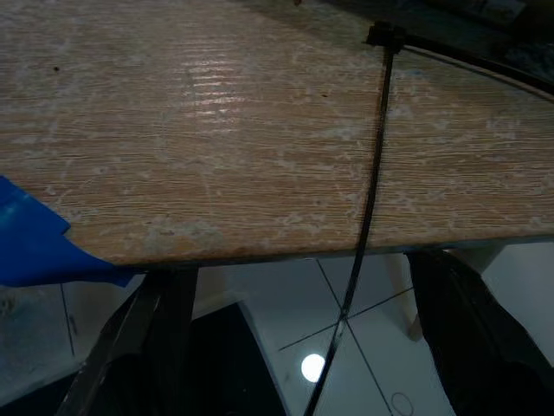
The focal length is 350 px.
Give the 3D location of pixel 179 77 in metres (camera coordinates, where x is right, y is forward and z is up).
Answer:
(-0.030, 0.112, 0.041)

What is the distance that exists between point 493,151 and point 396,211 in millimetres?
40

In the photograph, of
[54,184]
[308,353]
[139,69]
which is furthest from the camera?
[308,353]

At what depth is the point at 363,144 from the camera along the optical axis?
102mm

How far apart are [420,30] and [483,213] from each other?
7.0 centimetres

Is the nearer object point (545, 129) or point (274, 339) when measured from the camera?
point (545, 129)

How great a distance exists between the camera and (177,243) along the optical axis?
83mm

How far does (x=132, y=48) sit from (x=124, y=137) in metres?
0.038

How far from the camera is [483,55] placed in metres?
0.117

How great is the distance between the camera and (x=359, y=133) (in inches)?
4.07

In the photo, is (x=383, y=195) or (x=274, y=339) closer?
(x=383, y=195)

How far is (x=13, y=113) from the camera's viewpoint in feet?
0.343

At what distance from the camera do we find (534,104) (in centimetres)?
11.2

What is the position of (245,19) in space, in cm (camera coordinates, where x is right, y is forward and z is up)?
(-1.0, 12.5, 6.6)

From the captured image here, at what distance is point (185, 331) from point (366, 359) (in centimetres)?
73.9

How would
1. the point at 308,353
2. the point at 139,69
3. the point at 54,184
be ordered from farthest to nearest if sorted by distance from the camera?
the point at 308,353 > the point at 139,69 > the point at 54,184

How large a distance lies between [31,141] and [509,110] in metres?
0.145

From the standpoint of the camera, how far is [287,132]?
10.3cm

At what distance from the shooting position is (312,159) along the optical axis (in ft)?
0.324

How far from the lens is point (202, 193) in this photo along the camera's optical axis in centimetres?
9.2

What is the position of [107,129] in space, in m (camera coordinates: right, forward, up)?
(-0.048, 0.102, 0.022)

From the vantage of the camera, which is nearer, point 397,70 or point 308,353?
point 397,70

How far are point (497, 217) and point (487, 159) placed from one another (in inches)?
0.77
